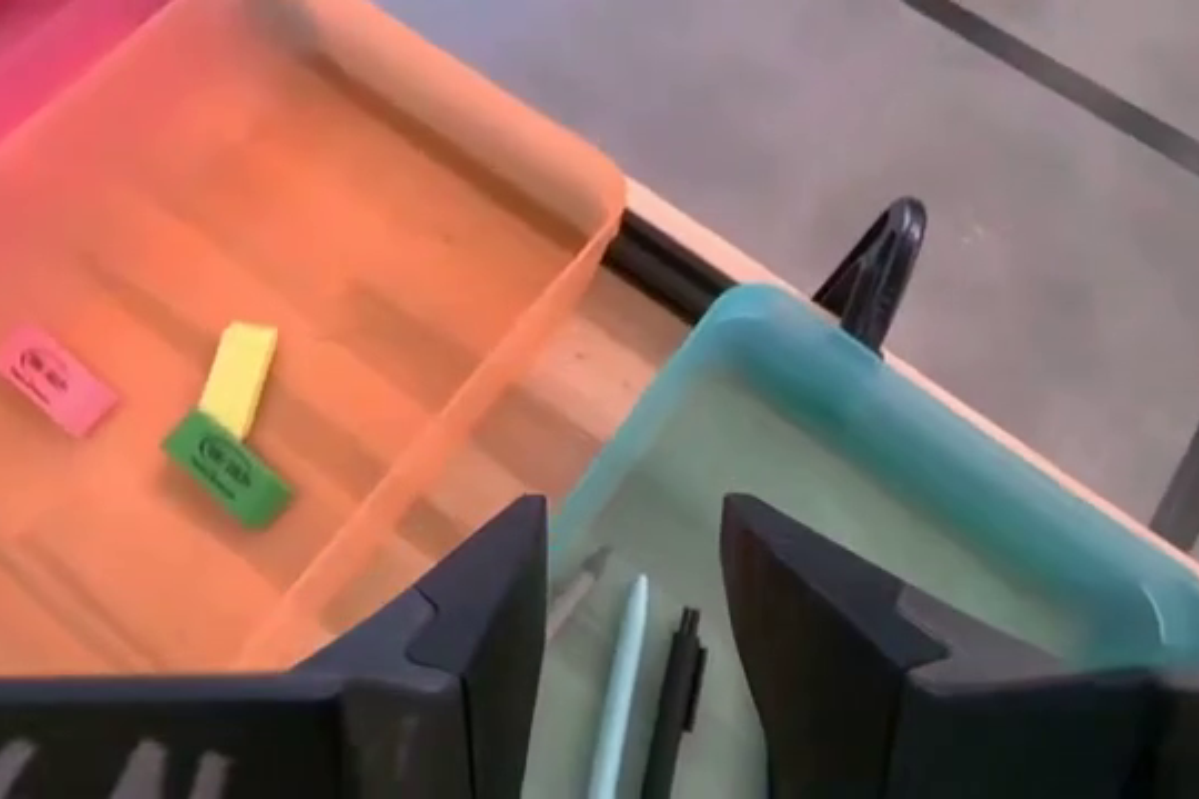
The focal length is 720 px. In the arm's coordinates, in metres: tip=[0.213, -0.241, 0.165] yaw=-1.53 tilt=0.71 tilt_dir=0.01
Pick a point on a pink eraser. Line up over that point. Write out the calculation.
Pink eraser: pixel (32, 362)
Where the gripper would land: (590, 609)
Offset right in the image: about -0.222 m
Offset up in the image: about 0.091 m
Image right, in the arm's axes = (cos(yaw), sin(yaw)) = (cos(-1.53), sin(-1.53)) = (0.041, -0.999)
Image up, in the arm's axes = (-sin(yaw), cos(yaw)) = (0.999, 0.041)
Move = offset right * image right + offset up * image up = -0.222 * (0.041, -0.999) + 0.091 * (0.999, 0.041) = (0.082, 0.226) m
Goal = tip + move = (0.213, -0.241) + (0.082, 0.226) = (0.295, -0.015) m
Distance to move = sqrt(0.082^2 + 0.226^2) = 0.240 m
Already lined up (within 0.02 m)? 0.240 >= 0.02, so no
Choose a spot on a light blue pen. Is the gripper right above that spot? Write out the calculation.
Light blue pen: pixel (633, 624)
Where the gripper would land: (590, 609)
Offset right in the image: about 0.016 m
Offset up in the image: about -0.006 m
Image right, in the arm's axes = (cos(yaw), sin(yaw)) = (cos(-1.53), sin(-1.53)) = (0.041, -0.999)
Image up, in the arm's axes = (-sin(yaw), cos(yaw)) = (0.999, 0.041)
Move = offset right * image right + offset up * image up = 0.016 * (0.041, -0.999) + (-0.006) * (0.999, 0.041) = (-0.005, -0.016) m
Goal = tip + move = (0.213, -0.241) + (-0.005, -0.016) = (0.208, -0.257) m
Distance to move = sqrt((-0.005)^2 + (-0.016)^2) = 0.017 m
Lined up (within 0.02 m)? 0.017 < 0.02, so yes
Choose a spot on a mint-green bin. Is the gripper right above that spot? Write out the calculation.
Mint-green bin: pixel (776, 418)
Where the gripper would land: (590, 609)
Offset right in the image: about 0.077 m
Offset up in the image: about 0.077 m
Image right, in the arm's axes = (cos(yaw), sin(yaw)) = (cos(-1.53), sin(-1.53)) = (0.041, -0.999)
Image up, in the arm's axes = (-sin(yaw), cos(yaw)) = (0.999, 0.041)
Move = offset right * image right + offset up * image up = 0.077 * (0.041, -0.999) + 0.077 * (0.999, 0.041) = (0.080, -0.074) m
Goal = tip + move = (0.213, -0.241) + (0.080, -0.074) = (0.293, -0.315) m
Distance to move = sqrt(0.080^2 + (-0.074)^2) = 0.109 m
Lined up (within 0.02 m)? 0.109 >= 0.02, so no
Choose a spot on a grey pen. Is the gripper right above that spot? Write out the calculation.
Grey pen: pixel (573, 591)
Where the gripper would land: (590, 609)
Offset right in the image: about -0.007 m
Offset up in the image: about 0.006 m
Image right, in the arm's axes = (cos(yaw), sin(yaw)) = (cos(-1.53), sin(-1.53)) = (0.041, -0.999)
Image up, in the arm's axes = (-sin(yaw), cos(yaw)) = (0.999, 0.041)
Move = offset right * image right + offset up * image up = -0.007 * (0.041, -0.999) + 0.006 * (0.999, 0.041) = (0.006, 0.007) m
Goal = tip + move = (0.213, -0.241) + (0.006, 0.007) = (0.219, -0.234) m
Distance to move = sqrt(0.006^2 + 0.007^2) = 0.009 m
Lined up (within 0.02 m)? 0.009 < 0.02, so yes
